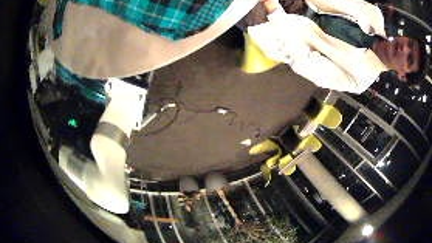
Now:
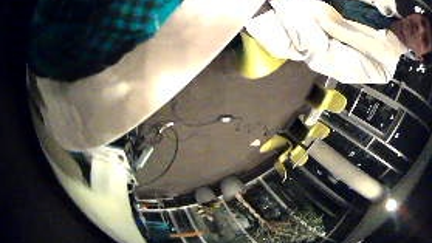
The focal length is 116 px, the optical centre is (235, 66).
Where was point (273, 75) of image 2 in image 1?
[273, 79]
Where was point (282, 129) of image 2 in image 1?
[275, 134]
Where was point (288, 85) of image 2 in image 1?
[286, 92]
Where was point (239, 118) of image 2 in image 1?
[234, 113]
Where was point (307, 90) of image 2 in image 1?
[305, 102]
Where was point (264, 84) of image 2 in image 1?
[263, 86]
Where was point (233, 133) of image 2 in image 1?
[226, 127]
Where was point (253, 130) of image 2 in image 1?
[245, 129]
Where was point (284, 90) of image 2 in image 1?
[281, 96]
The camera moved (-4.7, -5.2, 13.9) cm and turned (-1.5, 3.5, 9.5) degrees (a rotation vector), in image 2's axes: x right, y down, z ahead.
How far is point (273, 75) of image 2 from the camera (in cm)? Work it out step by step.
Same point in image 1: (273, 79)
Lens distortion: small
Corrected for the turn = (273, 79) rotated by (1.5, -3.5, -9.5) degrees = (267, 70)
Shift in x = 267 - 273 = -6 px, too small to triangulate
Depth ≈ 136.9 cm
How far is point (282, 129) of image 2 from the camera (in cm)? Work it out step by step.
Same point in image 1: (275, 134)
Lens distortion: too large to triangulate
Depth ≈ 219.0 cm
